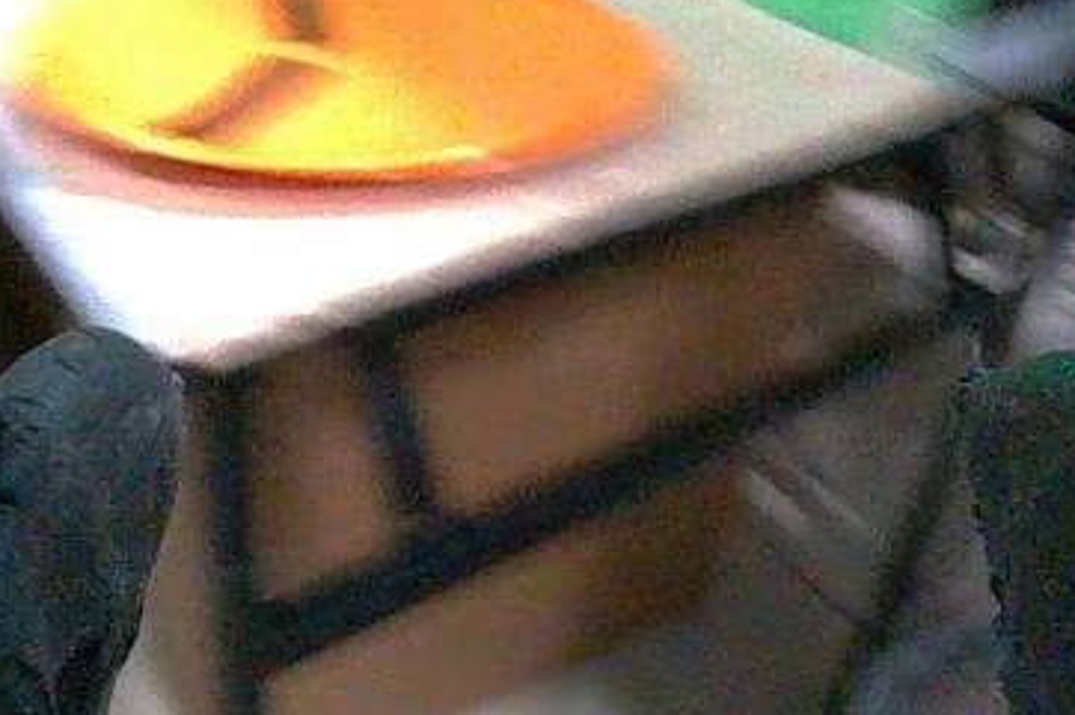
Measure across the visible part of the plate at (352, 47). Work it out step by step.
True size ≈ 21.8 cm
Edge pixels: (46, 8), (667, 88)
Apparent size = √((667 - 46)² + (88 - 8)²) = 626 px
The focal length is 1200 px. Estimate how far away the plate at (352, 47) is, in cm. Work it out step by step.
Depth = focal length · true size / apparent size = 1200 · 21.8 / 626 = 41.8 cm
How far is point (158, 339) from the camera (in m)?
0.286
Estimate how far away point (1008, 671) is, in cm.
9.1
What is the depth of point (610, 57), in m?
0.437
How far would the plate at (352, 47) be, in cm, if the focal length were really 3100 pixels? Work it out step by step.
Depth = focal length · true size / apparent size = 3100 · 21.8 / 626 = 108.0 cm
